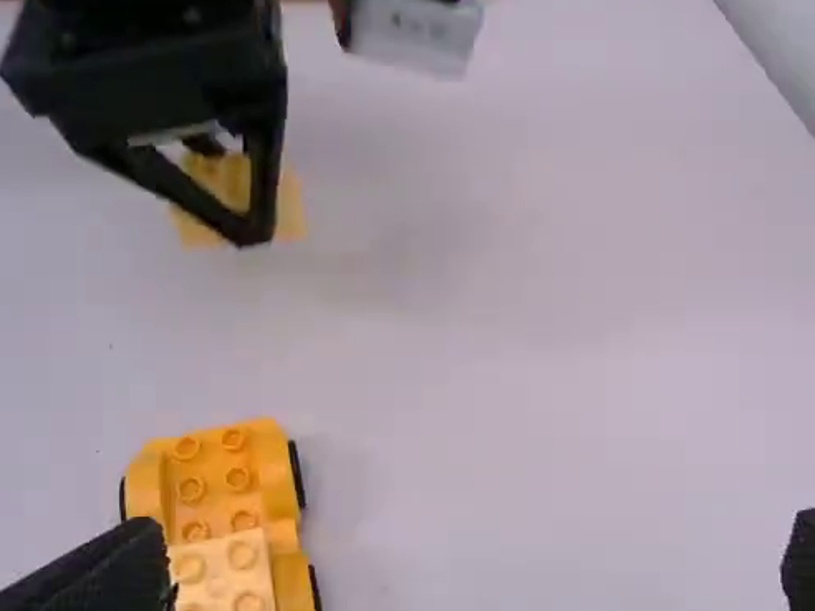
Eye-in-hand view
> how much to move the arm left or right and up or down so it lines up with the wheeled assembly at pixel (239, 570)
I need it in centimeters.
left: 7.6 cm, then down: 8.9 cm
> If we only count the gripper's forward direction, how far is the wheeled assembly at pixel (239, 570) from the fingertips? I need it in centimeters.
7.7 cm
